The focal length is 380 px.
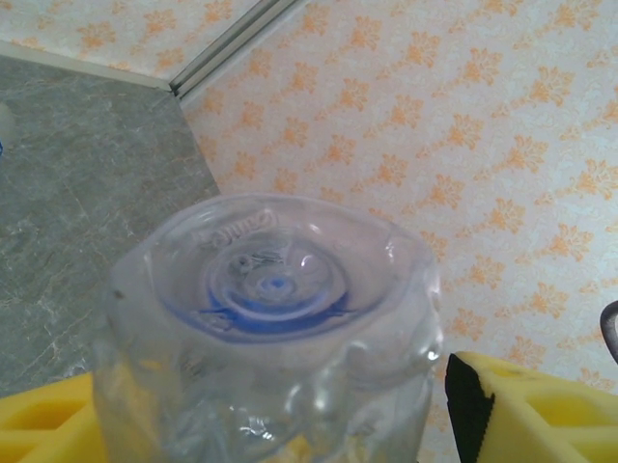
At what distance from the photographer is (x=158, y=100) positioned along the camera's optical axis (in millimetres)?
657

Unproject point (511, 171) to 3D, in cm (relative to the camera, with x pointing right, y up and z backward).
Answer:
(30.3, 9.0, -55.2)

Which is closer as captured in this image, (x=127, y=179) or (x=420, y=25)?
(x=127, y=179)

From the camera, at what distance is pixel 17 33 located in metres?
0.48

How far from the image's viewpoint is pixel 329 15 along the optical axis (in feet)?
2.03

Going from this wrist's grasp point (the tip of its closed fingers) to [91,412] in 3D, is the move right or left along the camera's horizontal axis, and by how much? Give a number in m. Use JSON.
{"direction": "left", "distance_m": 0.038}

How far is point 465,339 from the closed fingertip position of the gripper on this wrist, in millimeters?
606

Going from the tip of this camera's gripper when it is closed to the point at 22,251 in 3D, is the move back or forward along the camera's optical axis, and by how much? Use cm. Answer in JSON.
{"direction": "forward", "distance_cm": 28.6}

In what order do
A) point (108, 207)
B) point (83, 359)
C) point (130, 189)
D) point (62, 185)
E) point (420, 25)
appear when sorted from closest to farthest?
1. point (83, 359)
2. point (62, 185)
3. point (108, 207)
4. point (130, 189)
5. point (420, 25)

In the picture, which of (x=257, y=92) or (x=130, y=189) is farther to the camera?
(x=257, y=92)

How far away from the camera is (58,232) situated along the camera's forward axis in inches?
16.42

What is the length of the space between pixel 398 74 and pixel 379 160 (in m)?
0.14

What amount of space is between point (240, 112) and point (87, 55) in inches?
10.26

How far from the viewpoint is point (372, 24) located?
23.40 inches

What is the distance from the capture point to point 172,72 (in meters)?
0.71

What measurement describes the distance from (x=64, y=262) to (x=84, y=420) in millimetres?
411

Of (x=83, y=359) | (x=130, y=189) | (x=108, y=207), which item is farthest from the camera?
(x=130, y=189)

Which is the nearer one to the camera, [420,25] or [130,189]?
[130,189]

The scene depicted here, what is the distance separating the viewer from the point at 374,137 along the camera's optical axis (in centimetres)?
62.5

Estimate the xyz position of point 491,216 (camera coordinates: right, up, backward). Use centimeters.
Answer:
(28.5, 2.4, -57.4)

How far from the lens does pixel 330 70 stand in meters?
0.64

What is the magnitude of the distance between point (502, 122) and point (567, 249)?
206 mm

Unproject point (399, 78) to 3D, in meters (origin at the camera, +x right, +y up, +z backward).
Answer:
(0.149, 0.241, -0.592)

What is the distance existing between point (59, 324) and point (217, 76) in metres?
0.53

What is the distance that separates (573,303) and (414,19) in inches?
18.97

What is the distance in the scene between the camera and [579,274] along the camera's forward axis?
1.772 ft

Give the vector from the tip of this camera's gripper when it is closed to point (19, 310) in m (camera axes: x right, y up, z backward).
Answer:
(-0.271, -0.039, -0.263)
